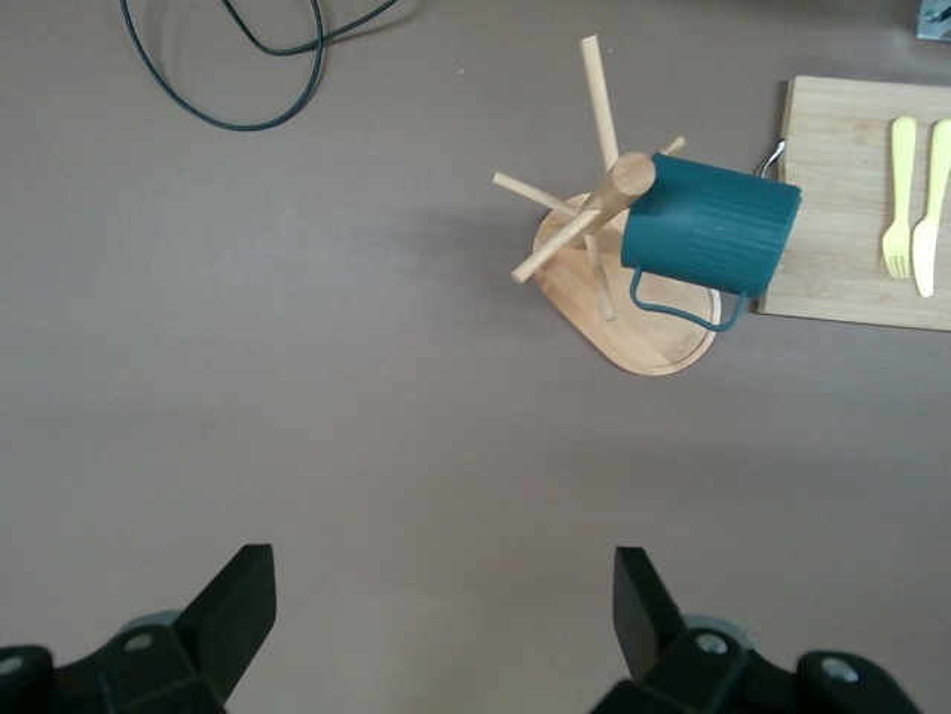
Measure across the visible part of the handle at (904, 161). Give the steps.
True size ≈ 10.4 cm
Endpoints: (904, 116), (904, 222)
Size in the image = 222 − 116 = 106 px
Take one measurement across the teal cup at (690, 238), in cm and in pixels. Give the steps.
True size ≈ 9.6 cm
Endpoints: (628, 219), (776, 265)
Size in the image = √((776 − 628)² + (265 − 219)²) = 155 px
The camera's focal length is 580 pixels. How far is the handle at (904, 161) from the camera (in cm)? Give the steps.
Distance from the camera = focal length × true size / size in the image = 580 × 10.4 / 106 = 56.9 cm
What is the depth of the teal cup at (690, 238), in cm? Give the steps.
Distance from the camera = focal length × true size / size in the image = 580 × 9.6 / 155 = 35.9 cm
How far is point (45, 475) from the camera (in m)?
0.66
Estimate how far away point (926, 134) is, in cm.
57.4
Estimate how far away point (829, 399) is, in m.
0.62
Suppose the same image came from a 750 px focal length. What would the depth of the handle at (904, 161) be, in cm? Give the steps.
Distance from the camera = focal length × true size / size in the image = 750 × 10.4 / 106 = 73.6 cm
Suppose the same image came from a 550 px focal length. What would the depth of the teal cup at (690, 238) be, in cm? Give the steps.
Distance from the camera = focal length × true size / size in the image = 550 × 9.6 / 155 = 34.1 cm
